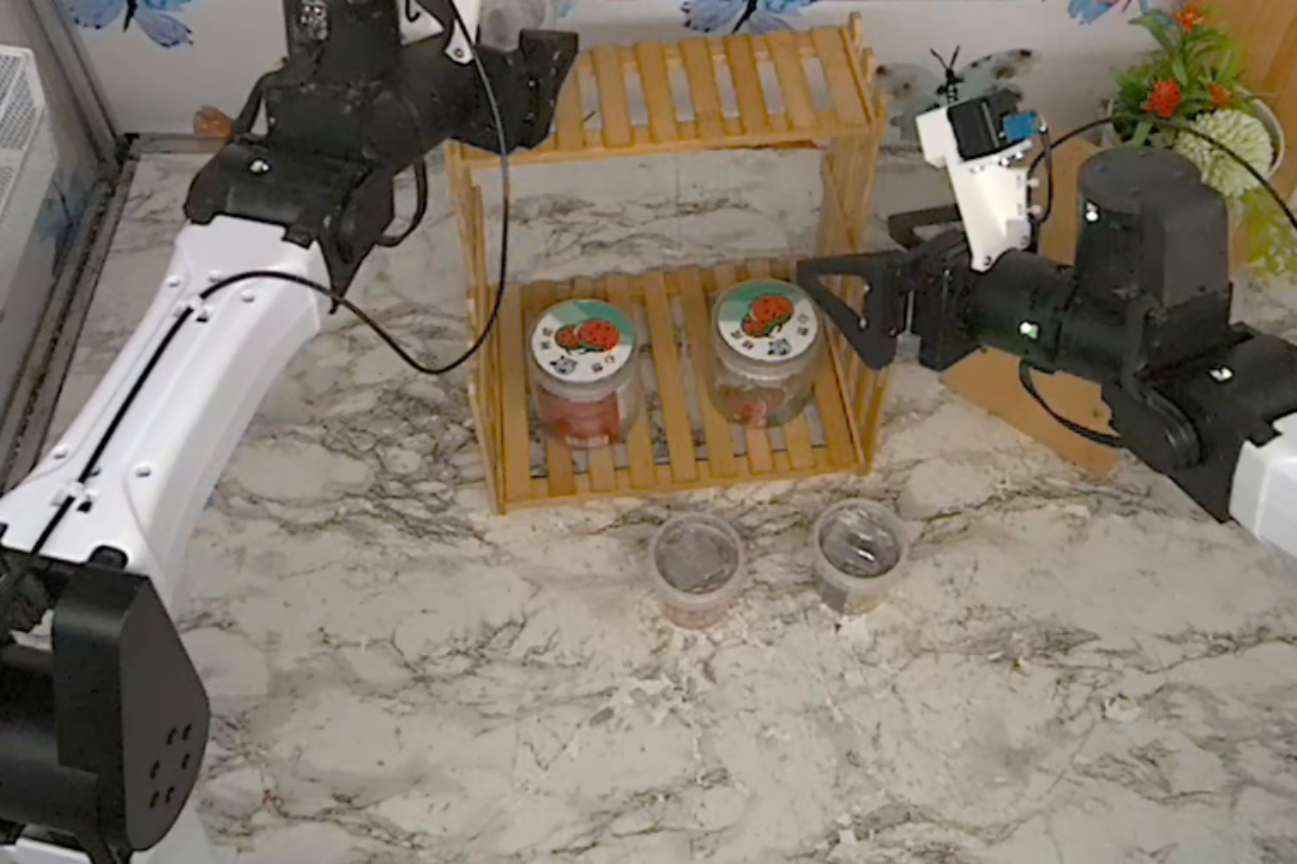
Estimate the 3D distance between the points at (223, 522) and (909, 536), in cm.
52.3
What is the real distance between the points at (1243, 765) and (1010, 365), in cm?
37.4
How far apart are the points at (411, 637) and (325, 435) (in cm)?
19.1
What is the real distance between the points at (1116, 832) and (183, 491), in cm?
65.6
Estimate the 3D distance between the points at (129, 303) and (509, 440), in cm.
37.5
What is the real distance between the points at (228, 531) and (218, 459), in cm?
48.1
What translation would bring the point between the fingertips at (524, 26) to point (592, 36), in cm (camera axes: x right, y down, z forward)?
4.4, 0.7, 0.0
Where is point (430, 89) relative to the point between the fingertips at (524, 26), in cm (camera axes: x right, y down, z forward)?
-3.9, 5.7, -12.0
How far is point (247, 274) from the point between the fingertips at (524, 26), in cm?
32.0
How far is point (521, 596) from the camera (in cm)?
94.6
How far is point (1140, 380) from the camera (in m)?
0.629
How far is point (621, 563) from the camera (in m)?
0.961
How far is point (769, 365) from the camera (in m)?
0.955
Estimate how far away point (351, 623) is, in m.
0.932
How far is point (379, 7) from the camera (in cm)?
62.7
